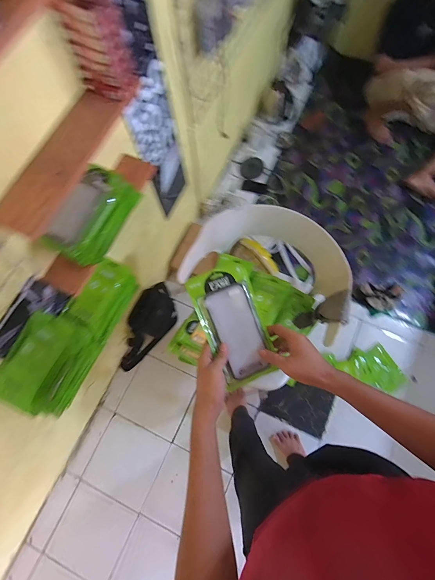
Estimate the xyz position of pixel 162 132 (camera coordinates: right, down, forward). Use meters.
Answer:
(-0.175, -0.499, 0.940)

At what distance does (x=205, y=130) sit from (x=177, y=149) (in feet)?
0.70

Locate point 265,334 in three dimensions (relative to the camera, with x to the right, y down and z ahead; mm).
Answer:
(88, 82, 543)

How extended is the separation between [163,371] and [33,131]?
1124 millimetres

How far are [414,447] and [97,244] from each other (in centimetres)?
68.9

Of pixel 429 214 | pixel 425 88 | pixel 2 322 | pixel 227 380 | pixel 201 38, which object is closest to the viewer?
pixel 227 380

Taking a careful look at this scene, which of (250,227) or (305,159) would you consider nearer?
(250,227)

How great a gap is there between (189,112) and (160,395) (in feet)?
3.91

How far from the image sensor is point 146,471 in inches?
51.12

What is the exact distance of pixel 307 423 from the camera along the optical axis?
131.9 cm

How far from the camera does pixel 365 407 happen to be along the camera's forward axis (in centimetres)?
44.6

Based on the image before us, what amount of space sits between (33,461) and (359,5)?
251.5 cm

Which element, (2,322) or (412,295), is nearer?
(2,322)

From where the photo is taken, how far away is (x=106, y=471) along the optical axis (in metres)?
1.30

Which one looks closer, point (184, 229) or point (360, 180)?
point (184, 229)

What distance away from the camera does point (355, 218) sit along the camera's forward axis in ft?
5.32

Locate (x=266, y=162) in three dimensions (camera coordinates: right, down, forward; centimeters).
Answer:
(28.2, -74.0, 172.0)

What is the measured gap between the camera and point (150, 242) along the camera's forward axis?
123.4 centimetres

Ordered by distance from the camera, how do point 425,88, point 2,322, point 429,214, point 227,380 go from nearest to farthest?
point 227,380, point 2,322, point 425,88, point 429,214

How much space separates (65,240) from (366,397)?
0.64 m

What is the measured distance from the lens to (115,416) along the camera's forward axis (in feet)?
4.46

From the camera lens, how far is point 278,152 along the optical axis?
68.20 inches

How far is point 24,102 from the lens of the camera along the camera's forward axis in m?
0.50
